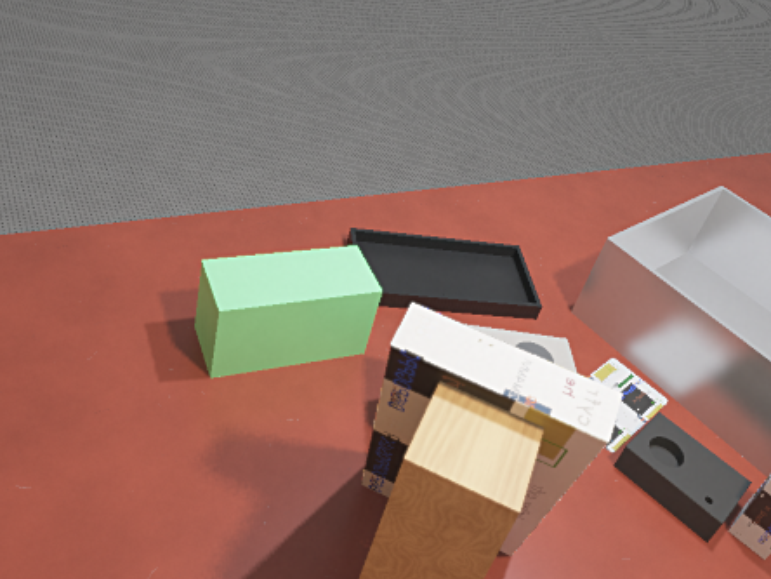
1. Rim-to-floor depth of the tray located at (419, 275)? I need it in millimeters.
11
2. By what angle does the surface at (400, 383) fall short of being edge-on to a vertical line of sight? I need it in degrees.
18
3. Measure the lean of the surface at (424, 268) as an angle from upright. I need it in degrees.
90
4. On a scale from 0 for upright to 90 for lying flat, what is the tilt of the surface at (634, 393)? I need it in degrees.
90
